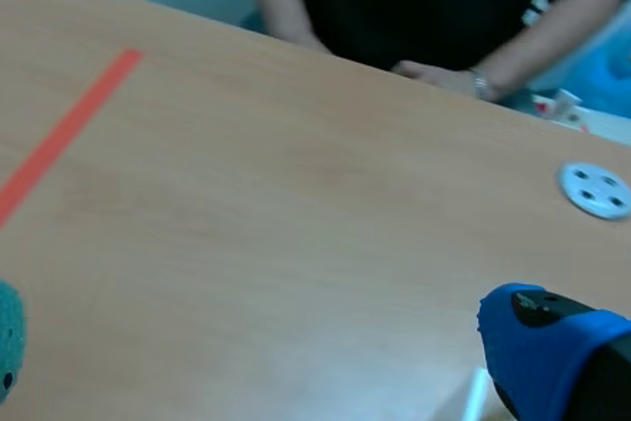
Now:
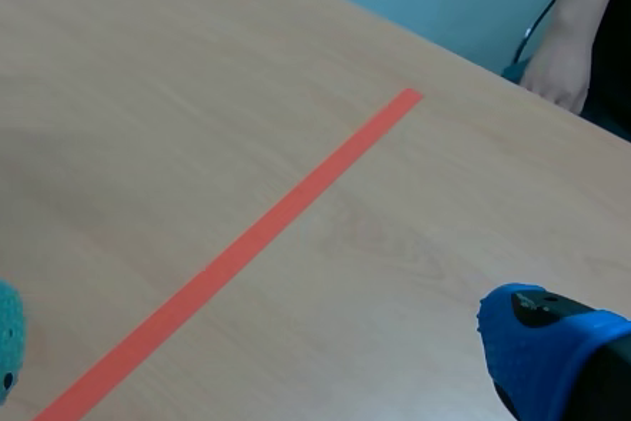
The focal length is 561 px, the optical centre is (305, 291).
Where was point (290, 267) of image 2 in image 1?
[26, 248]
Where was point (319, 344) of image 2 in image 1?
[70, 315]
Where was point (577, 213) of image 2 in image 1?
[311, 133]
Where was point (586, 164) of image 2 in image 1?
[313, 88]
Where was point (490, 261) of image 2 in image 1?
[234, 194]
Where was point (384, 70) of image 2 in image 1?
[100, 35]
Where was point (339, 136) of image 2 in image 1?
[60, 108]
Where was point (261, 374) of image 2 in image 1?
hidden
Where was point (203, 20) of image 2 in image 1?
out of view
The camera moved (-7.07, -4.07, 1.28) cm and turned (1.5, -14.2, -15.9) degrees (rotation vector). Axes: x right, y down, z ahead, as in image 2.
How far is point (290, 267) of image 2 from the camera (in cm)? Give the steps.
Same point in image 1: (26, 248)
Lens distortion: small
With the camera's turn undone = (26, 248) rotated by (-1.5, 14.2, 15.9) degrees = (200, 215)
Parallax in x = 200 − 290 = -90 px
Pixels from centre = 200 − 305 = -105 px
Depth = (focal length × move right − pixels from centre × move ahead) / parallax = (561 × (-7.07) − (-105) × 1.28) / (-90) = (-3966.27 − (-134.4)) / (-90) = -3831.87 / (-90) = 42.6 cm
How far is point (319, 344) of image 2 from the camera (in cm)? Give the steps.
Same point in image 1: (70, 315)
Lens distortion: small
With the camera's turn undone = (70, 315) rotated by (-1.5, 14.2, 15.9) degrees = (220, 285)
Parallax in x = 220 − 319 = -99 px
Pixels from centre = 220 − 305 = -85 px
Depth = (focal length × move right − pixels from centre × move ahead) / parallax = (561 × (-7.07) − (-85) × 1.28) / (-99) = (-3966.27 − (-108.8)) / (-99) = -3857.47 / (-99) = 39.0 cm
